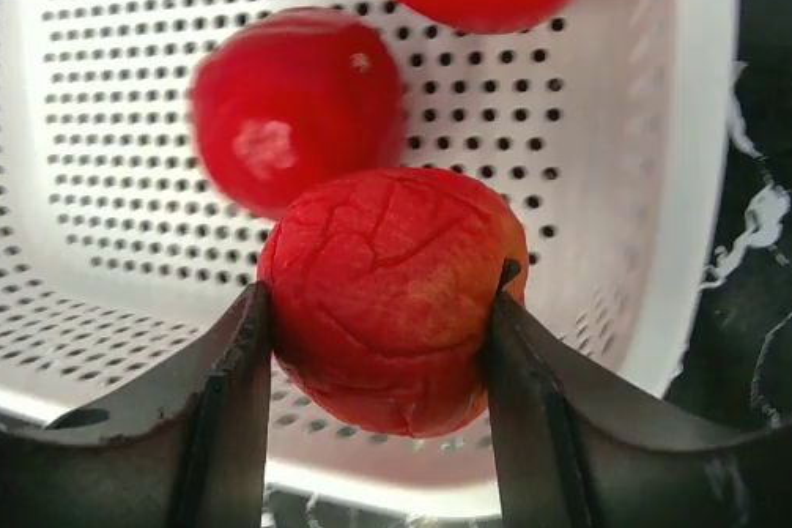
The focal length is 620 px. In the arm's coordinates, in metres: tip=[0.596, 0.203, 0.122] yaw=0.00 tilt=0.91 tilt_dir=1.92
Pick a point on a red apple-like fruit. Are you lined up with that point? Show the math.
Red apple-like fruit: pixel (391, 297)
Where the gripper would land, going straight down: (386, 304)
Error right in the image ≈ 0.011 m
Error up in the image ≈ 0.006 m
Image right, in the arm's axes = (cos(yaw), sin(yaw)) = (cos(0.00), sin(0.00)) = (1.000, 0.000)
Image up, in the arm's axes = (-sin(yaw), cos(yaw)) = (0.000, 1.000)
Move = error right × image right + error up × image up = 0.011 × (1.000, 0.000) + 0.006 × (0.000, 1.000) = (0.011, 0.006) m
Goal = tip + move = (0.596, 0.203) + (0.011, 0.006) = (0.607, 0.209) m
Length of the move = √(0.011² + 0.006²) = 0.013 m
Lined up (within 0.02 m)? 0.013 < 0.02, so yes
